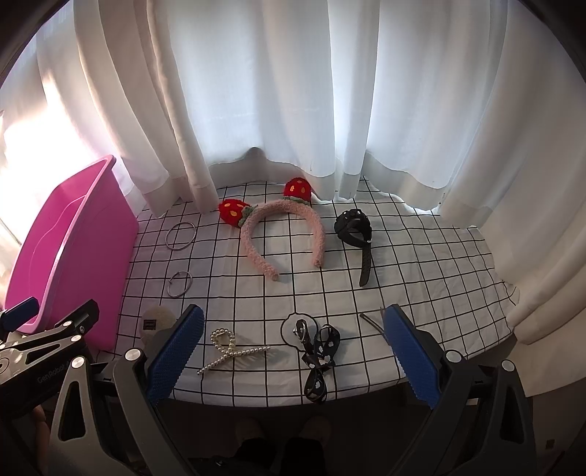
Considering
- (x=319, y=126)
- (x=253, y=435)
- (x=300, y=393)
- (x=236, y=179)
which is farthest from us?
(x=253, y=435)

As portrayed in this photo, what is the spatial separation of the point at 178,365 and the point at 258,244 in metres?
0.33

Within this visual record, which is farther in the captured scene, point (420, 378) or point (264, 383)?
point (264, 383)

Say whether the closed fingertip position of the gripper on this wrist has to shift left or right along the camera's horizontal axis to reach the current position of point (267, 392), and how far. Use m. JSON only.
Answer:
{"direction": "left", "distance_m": 0.037}

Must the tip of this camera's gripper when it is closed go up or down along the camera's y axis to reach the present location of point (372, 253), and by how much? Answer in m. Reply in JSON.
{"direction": "up", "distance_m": 0.031}

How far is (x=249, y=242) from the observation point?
369 millimetres

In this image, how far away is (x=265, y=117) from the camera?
348 millimetres

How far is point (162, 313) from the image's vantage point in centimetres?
28.4

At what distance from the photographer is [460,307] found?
1.022 ft

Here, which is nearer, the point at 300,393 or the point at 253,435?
the point at 300,393

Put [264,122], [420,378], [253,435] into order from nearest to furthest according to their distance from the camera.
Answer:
[420,378], [264,122], [253,435]

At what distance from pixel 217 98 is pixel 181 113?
0.297ft

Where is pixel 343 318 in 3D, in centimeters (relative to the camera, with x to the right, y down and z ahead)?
(7.2, 10.0, 31.8)

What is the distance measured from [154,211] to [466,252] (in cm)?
67.7

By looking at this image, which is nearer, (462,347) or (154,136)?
(462,347)

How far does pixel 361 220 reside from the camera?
378 millimetres

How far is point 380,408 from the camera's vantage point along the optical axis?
2.651 feet

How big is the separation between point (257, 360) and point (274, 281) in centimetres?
12.6

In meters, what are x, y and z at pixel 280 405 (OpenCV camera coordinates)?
(-0.019, 0.203, 0.246)

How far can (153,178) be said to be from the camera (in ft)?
1.25

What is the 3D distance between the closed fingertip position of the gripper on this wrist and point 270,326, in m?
0.20

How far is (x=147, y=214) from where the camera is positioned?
1.471 ft

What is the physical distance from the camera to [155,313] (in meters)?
0.28

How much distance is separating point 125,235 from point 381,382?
51.4 centimetres

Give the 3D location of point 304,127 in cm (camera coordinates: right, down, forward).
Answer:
(1.5, -18.7, 30.9)

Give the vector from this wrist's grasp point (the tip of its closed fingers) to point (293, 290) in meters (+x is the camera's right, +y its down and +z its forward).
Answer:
(-0.002, 0.025, 0.216)

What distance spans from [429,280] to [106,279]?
560 mm
